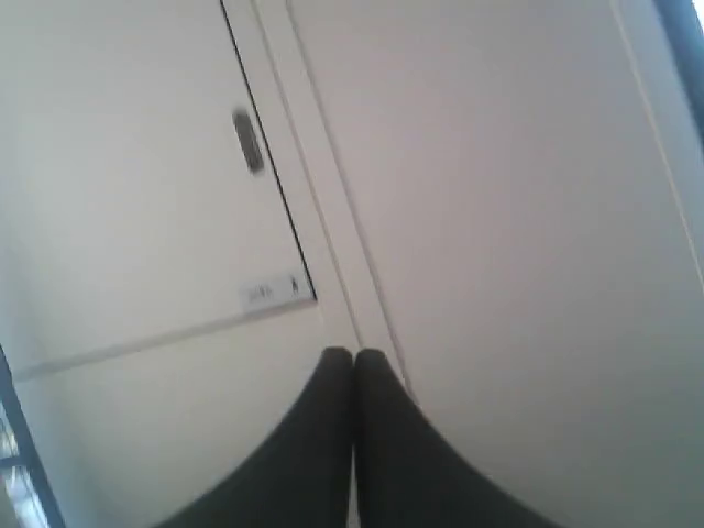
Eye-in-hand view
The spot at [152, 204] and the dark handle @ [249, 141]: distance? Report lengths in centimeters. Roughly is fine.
Around 20 cm.
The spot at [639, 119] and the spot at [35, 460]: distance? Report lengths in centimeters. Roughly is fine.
Around 121 cm.
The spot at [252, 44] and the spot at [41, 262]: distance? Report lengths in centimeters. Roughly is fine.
Around 53 cm.
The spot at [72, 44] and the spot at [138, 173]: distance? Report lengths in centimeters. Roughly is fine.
Around 24 cm.
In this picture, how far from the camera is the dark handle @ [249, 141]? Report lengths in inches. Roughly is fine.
Around 36 in.
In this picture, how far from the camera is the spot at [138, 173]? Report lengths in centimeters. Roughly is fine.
Somewhere near 94 cm.
